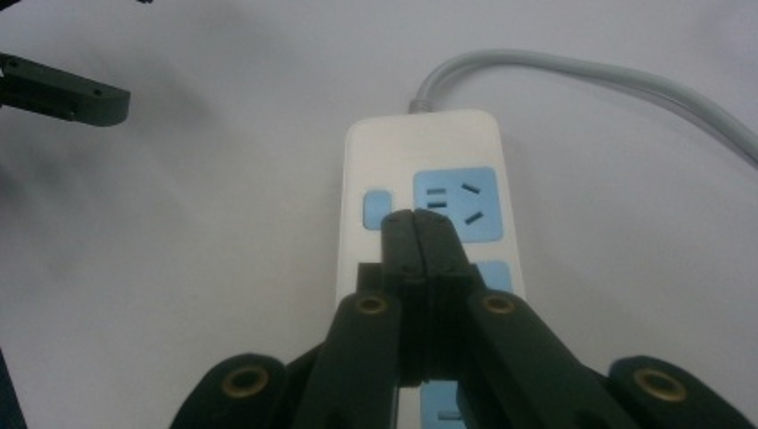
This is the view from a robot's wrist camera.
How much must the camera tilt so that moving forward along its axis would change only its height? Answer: 26 degrees
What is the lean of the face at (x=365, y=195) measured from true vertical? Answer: 87 degrees
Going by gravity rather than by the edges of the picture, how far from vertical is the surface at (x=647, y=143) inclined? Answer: 90 degrees
